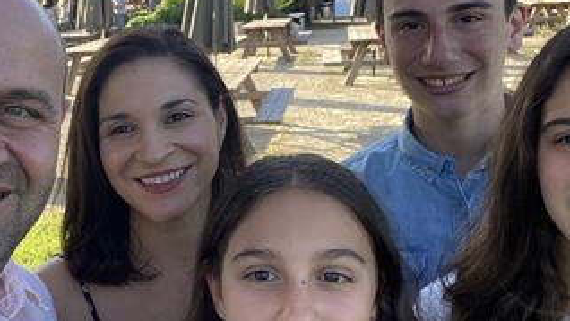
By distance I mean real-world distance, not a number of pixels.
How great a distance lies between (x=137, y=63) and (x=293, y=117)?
26.5ft

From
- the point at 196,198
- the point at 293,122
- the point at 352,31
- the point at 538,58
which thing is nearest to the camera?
the point at 538,58

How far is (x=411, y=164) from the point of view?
2262 mm

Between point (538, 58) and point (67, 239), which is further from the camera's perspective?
point (67, 239)

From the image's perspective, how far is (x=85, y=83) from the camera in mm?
2253

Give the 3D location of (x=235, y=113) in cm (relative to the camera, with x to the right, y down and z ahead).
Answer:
(-17, -16, 250)

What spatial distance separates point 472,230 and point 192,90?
2.91 feet

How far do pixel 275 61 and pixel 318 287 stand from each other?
46.7 feet

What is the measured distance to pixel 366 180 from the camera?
7.62 ft

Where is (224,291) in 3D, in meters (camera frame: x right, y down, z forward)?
(-0.14, 0.31, 1.75)

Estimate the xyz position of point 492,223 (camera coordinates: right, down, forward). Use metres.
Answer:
(0.50, 0.15, 1.88)

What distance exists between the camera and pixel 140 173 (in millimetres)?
2091

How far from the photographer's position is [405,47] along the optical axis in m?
2.21

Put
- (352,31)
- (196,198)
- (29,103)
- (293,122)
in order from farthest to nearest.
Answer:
(352,31) → (293,122) → (196,198) → (29,103)

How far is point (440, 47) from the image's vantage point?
2136mm

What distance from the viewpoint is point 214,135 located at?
88.0 inches

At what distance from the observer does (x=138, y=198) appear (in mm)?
2125

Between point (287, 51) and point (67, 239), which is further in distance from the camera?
point (287, 51)

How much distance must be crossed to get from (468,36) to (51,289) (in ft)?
4.69

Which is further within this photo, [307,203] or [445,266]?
[445,266]

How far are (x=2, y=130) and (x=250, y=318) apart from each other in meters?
0.67

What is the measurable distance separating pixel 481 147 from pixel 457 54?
317mm

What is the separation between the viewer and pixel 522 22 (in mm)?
2551
